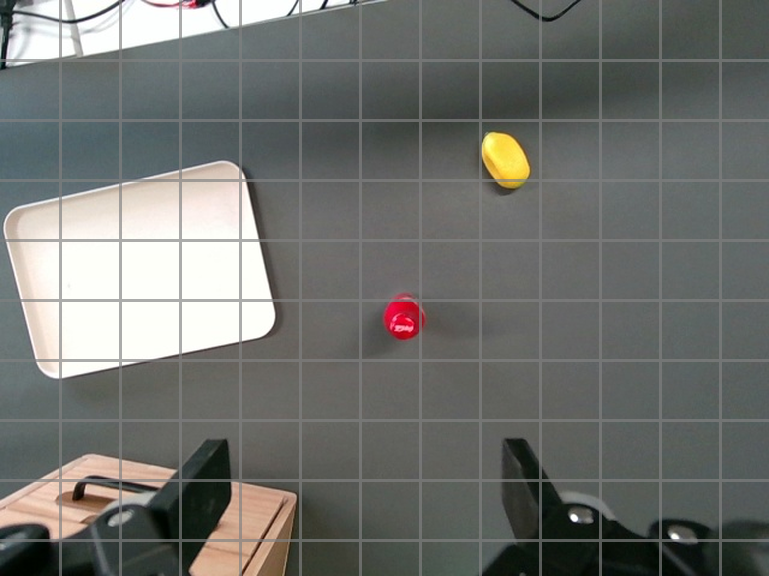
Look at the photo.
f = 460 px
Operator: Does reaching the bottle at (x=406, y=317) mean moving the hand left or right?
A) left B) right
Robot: B
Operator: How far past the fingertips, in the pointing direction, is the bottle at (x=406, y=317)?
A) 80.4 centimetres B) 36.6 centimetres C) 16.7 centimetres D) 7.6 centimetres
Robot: B
